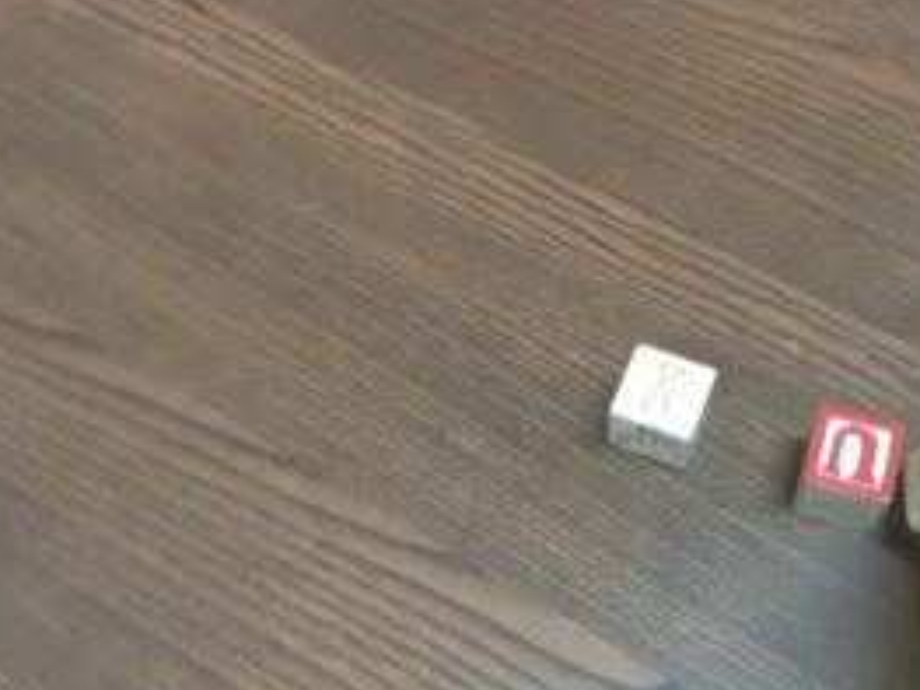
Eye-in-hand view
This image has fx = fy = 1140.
- the cream-white cube near (662, 397) span across: 2.9 cm
- the cream-white cube near (662, 397) camera range: 39.9 cm
- the red-marked cube near (848, 471)_width: 3.0 cm
- the red-marked cube near (848, 471)–the cream-white cube near (662, 397) distance: 6.8 cm
